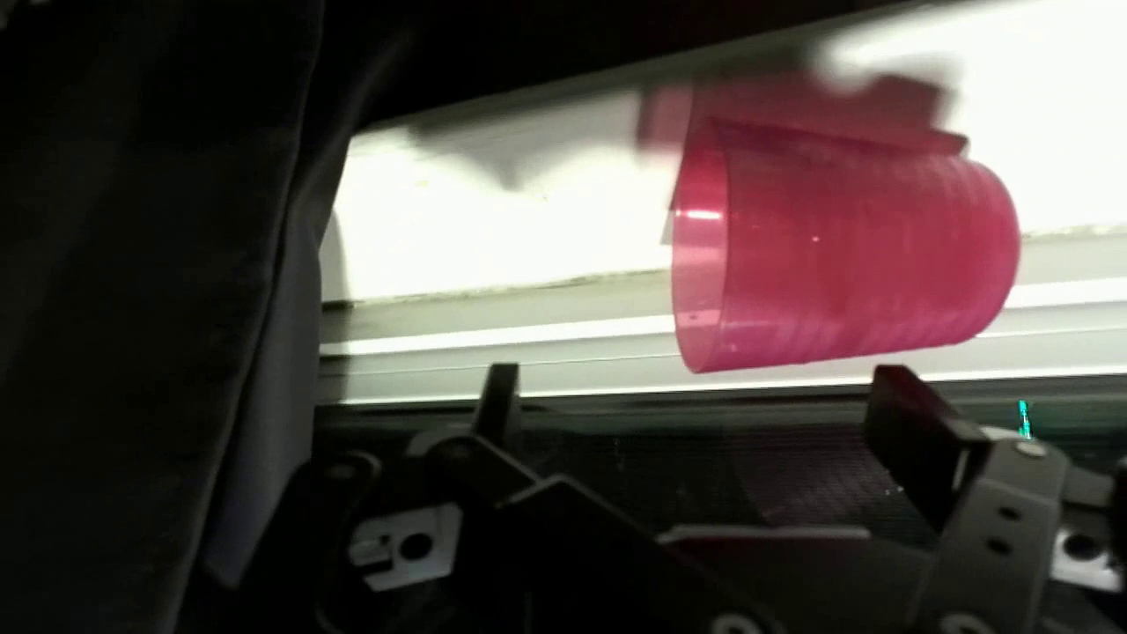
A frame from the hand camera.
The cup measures 64mm across.
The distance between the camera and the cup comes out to 173mm.
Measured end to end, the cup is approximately 107mm.
